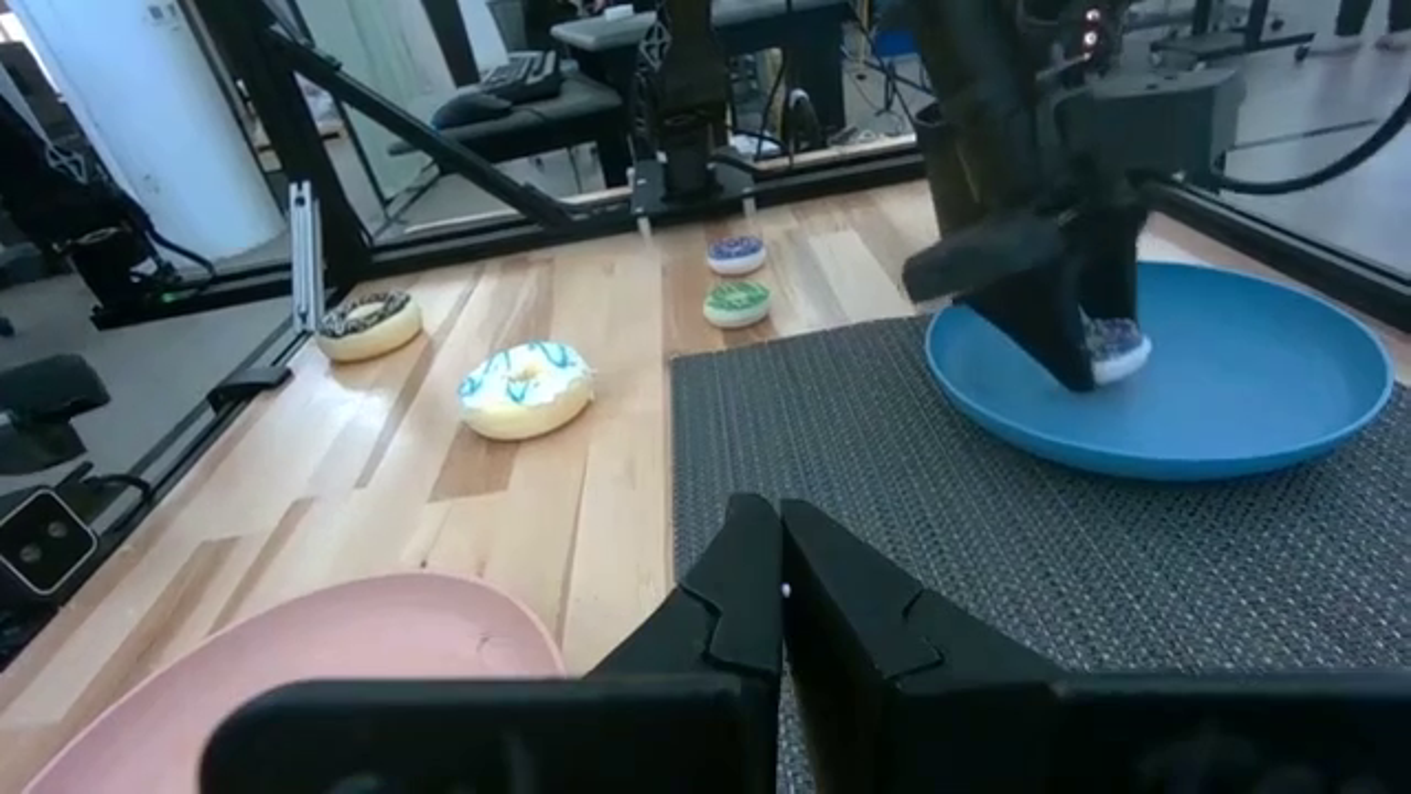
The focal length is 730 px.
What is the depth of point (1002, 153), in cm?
32.7
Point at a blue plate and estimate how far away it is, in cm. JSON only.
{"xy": [1262, 384], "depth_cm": 35.5}
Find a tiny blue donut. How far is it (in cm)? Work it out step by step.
Pixel: (737, 254)
Opposite edges: (708, 255), (766, 255)
Span in pixels = 766 - 708 = 58 px
Physical span ≈ 4.7 cm
Depth = focal length × physical span / span in pixels = 730 × 4.7 / 58 = 59.2 cm
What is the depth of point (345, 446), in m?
0.46
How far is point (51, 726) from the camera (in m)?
0.30
